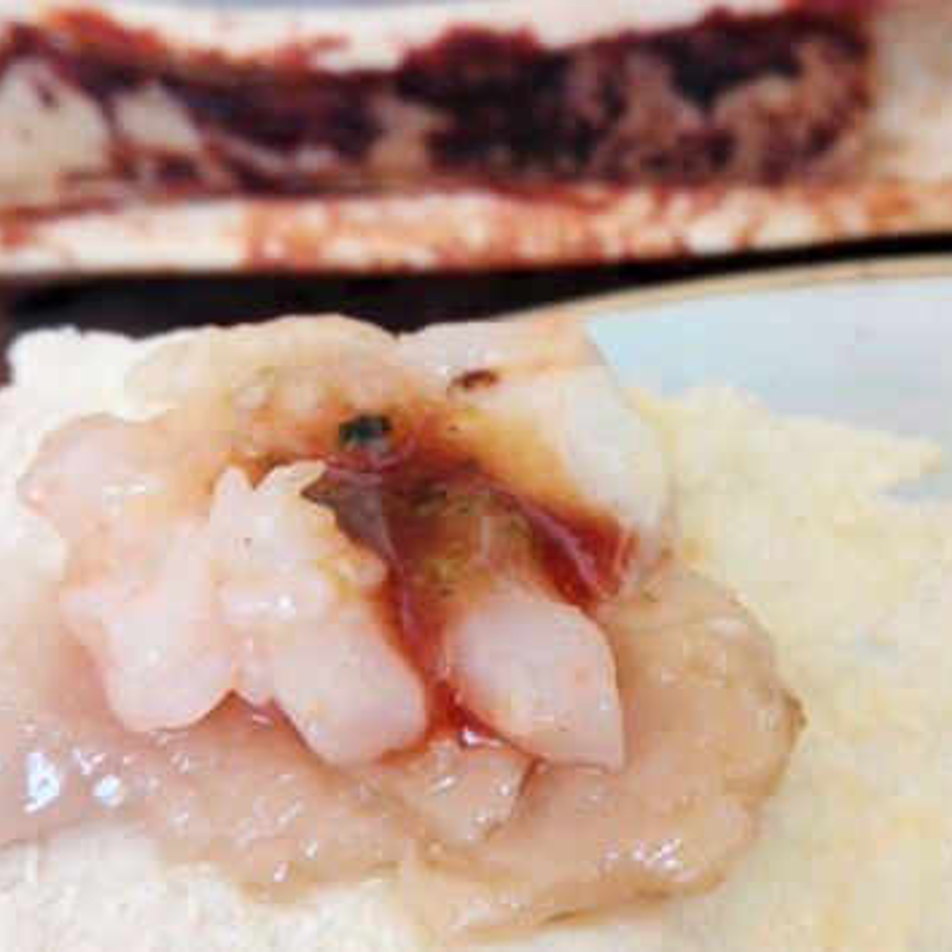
**Question:** gripper aperture needed for the raw shrimp piece located at (x=310, y=617) in m? Round it. Number only.
**Answer:** 0.01

